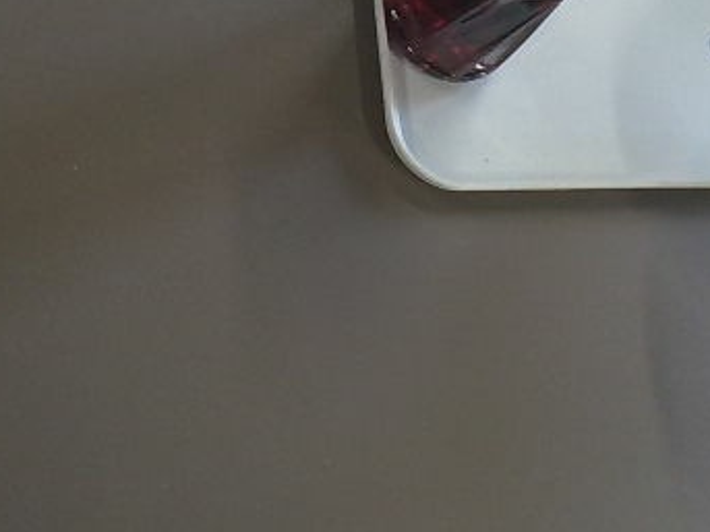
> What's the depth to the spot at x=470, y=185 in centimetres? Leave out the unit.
45.2
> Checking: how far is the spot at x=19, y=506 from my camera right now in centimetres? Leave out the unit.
37.8
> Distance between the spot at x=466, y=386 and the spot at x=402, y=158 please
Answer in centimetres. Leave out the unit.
10.9
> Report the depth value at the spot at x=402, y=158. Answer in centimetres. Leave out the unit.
44.8
